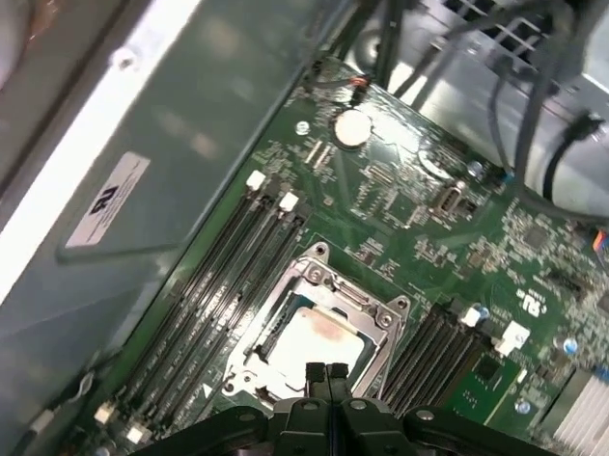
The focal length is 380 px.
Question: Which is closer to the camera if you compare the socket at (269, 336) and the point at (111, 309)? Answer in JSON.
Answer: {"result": "point at (111, 309)"}

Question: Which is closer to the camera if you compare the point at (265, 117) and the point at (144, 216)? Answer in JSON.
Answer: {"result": "point at (144, 216)"}

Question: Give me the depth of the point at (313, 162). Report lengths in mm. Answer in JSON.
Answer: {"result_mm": 216}

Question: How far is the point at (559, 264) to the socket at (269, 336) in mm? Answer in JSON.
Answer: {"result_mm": 172}

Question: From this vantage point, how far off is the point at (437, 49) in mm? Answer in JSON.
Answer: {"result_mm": 231}

